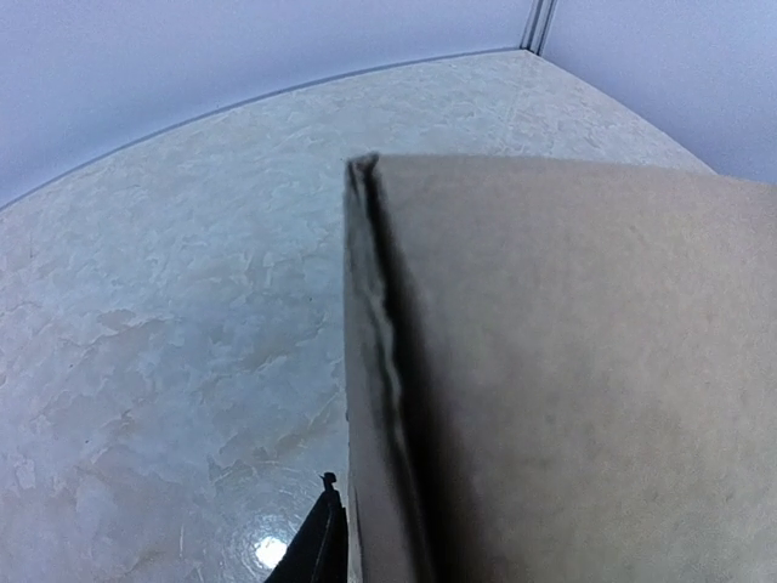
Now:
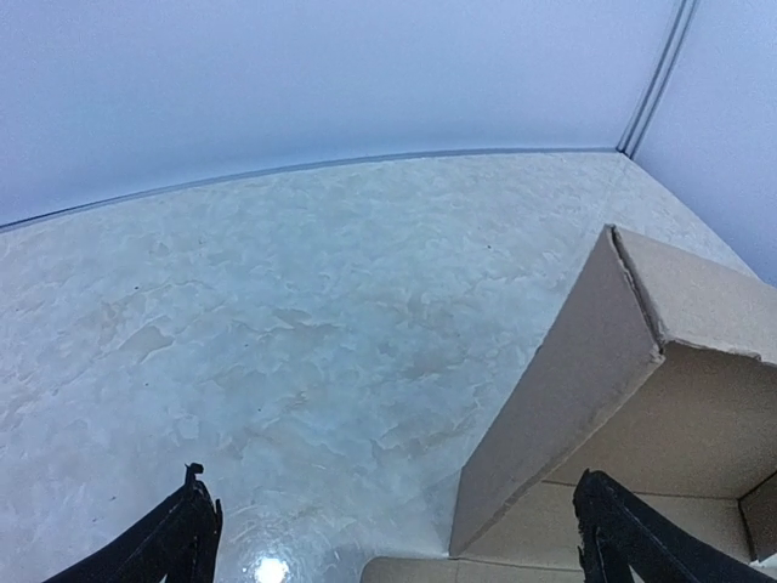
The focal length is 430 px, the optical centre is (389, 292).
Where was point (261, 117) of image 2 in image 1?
[87, 97]
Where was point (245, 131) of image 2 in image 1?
[75, 118]
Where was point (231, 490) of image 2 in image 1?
[70, 541]
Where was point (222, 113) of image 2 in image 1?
[44, 106]
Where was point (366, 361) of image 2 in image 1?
[196, 357]
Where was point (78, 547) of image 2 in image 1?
out of view
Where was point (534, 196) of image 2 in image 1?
[414, 109]
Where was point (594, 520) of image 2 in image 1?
on the gripper
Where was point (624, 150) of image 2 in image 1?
[529, 46]
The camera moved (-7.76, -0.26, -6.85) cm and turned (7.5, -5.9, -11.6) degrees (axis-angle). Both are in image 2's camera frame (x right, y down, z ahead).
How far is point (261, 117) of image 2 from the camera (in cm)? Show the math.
Same point in image 1: (87, 97)
Lens distortion: too large to triangulate
Depth by eye ≈ 43.3 cm
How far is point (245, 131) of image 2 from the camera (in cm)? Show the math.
Same point in image 1: (75, 118)
Lens distortion: too large to triangulate
Depth by eye ≈ 43.8 cm
